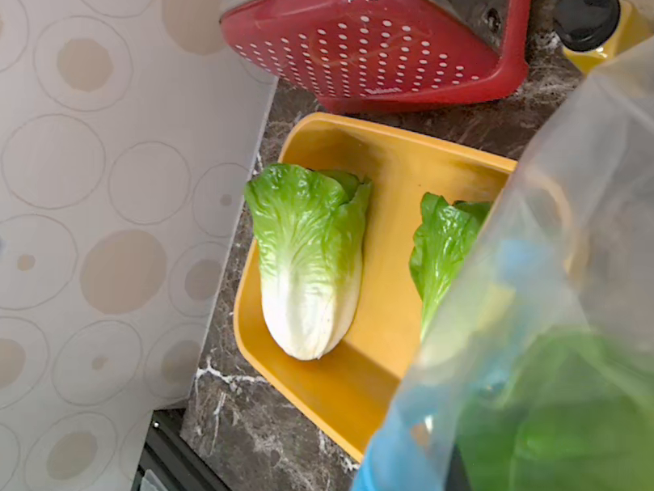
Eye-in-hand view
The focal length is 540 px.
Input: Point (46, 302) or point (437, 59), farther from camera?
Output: Point (46, 302) is further.
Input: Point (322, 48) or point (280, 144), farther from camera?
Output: Point (280, 144) is further.
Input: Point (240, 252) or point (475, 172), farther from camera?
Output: Point (240, 252) is further.
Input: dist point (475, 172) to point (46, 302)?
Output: Approximately 54.3 centimeters.
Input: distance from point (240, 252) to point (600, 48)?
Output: Approximately 56.2 centimeters.
